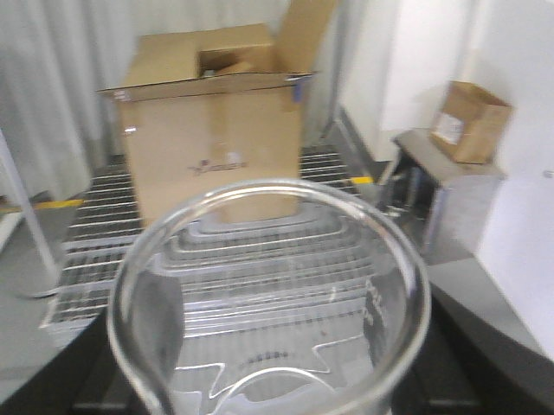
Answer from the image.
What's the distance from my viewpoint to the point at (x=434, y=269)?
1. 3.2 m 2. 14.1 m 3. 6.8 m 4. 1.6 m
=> 4.
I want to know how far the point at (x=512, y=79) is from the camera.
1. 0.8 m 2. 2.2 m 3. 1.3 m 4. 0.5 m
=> 3.
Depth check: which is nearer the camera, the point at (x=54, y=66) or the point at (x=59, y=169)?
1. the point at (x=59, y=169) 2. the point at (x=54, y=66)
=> 2.
